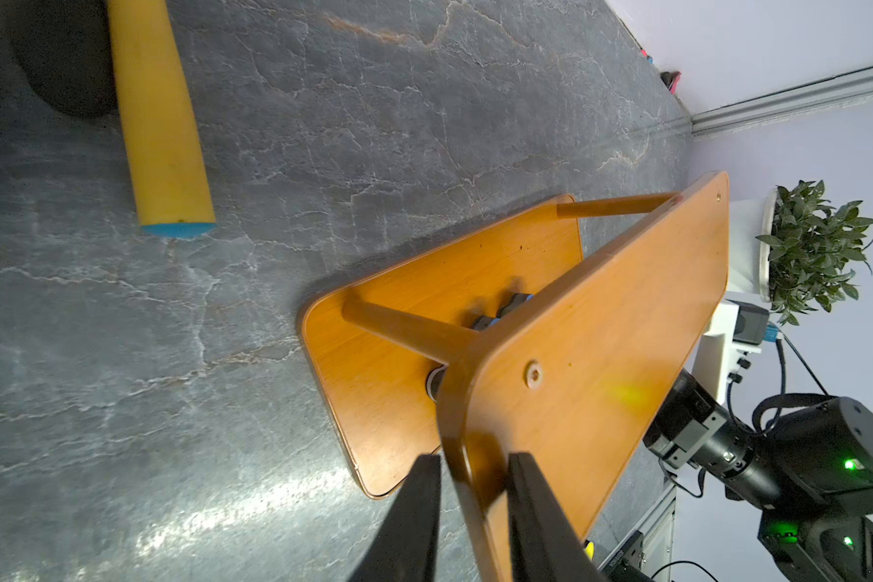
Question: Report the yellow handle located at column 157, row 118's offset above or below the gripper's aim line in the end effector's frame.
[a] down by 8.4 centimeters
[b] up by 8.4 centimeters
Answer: b

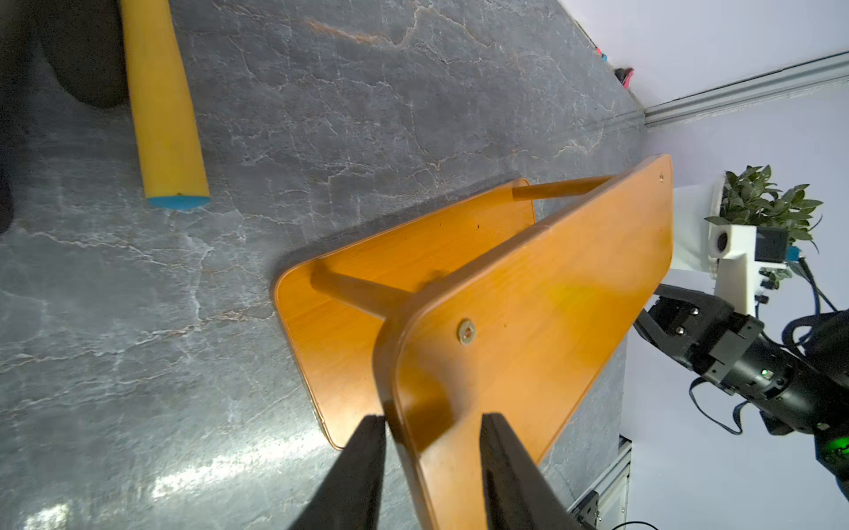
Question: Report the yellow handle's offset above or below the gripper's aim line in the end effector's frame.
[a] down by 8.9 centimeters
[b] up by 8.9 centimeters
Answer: b

